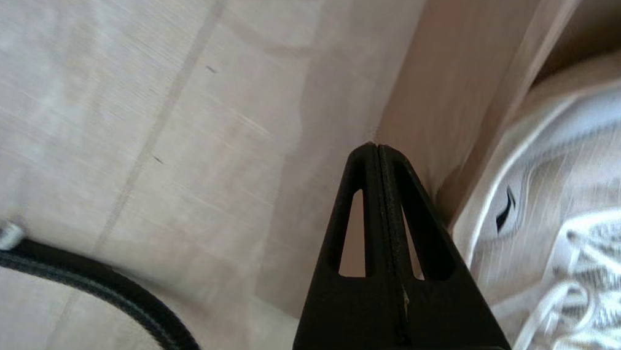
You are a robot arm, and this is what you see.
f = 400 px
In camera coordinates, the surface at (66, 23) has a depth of 23.9 cm.
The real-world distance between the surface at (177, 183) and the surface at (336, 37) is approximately 15.6 cm.
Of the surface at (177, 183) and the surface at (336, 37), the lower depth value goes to the surface at (336, 37).
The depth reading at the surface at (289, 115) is 25.8 cm.
